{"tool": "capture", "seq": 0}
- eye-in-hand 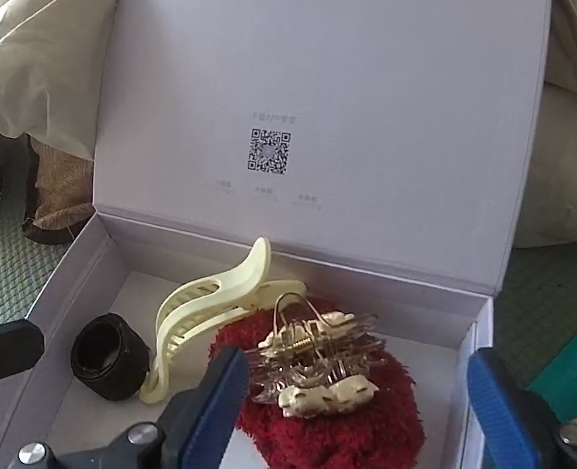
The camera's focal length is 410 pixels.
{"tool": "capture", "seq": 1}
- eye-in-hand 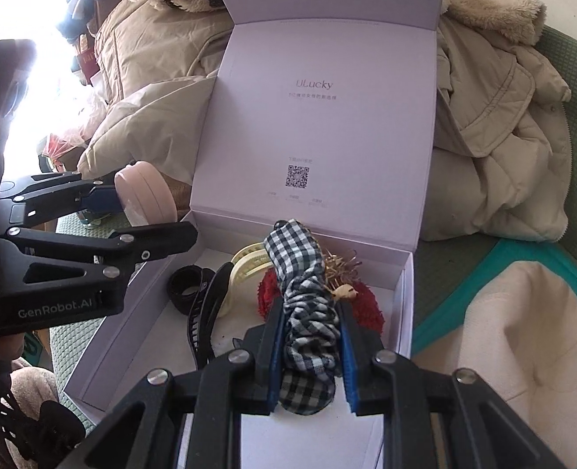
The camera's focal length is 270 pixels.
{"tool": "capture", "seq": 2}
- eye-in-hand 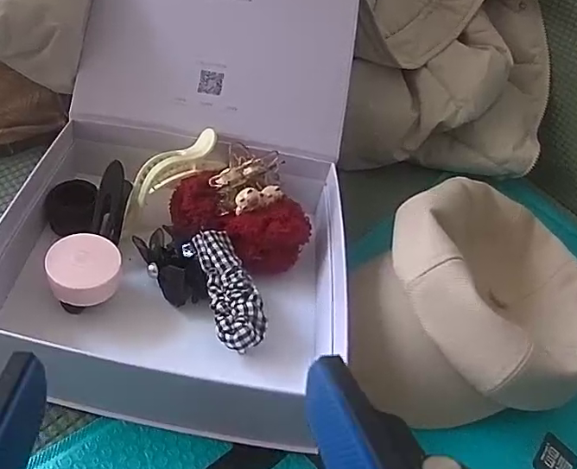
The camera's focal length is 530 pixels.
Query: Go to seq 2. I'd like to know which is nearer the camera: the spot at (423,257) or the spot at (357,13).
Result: The spot at (423,257)
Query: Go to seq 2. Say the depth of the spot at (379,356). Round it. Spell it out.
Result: Thirty-four centimetres
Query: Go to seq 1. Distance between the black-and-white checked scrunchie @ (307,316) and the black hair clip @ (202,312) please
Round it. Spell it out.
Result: Thirteen centimetres
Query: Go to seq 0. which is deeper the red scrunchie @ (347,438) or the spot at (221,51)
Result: The spot at (221,51)
